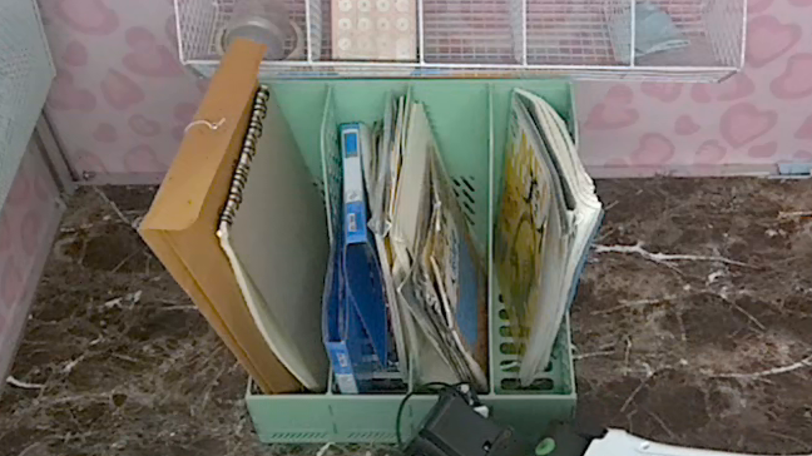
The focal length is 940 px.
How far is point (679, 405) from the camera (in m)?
1.013
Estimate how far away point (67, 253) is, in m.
1.161
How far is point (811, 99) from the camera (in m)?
1.185
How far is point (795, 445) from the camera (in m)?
0.980
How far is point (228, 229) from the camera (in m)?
0.812
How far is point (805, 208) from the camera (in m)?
1.197
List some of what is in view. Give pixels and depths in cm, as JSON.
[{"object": "blue folder", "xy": [357, 316], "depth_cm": 95.2}, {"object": "picture books stack", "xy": [417, 197], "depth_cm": 89.8}, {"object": "grey spiral notebook", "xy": [276, 259], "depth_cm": 85.1}, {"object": "brown folder", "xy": [181, 226], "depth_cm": 73.7}]
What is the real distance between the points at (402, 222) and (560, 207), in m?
0.145
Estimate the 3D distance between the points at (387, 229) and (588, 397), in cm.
32.9
